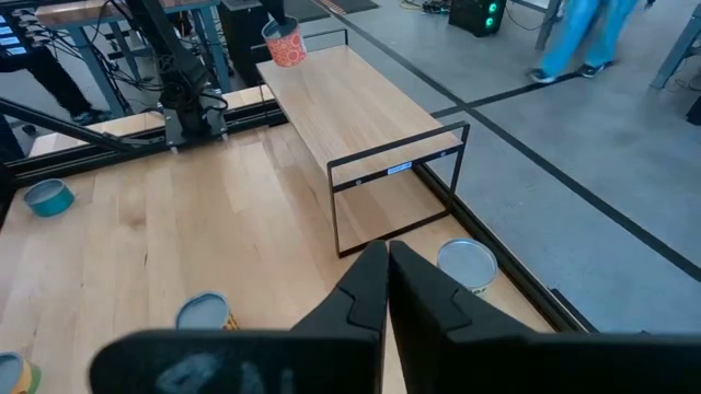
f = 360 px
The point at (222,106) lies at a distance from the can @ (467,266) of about 63.6 cm.
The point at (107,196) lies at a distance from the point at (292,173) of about 34.9 cm.
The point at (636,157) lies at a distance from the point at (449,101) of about 117.1 cm.
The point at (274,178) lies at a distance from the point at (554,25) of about 361.0 cm.
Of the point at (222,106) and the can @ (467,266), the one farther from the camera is the point at (222,106).
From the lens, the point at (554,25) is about 322.6 cm away.
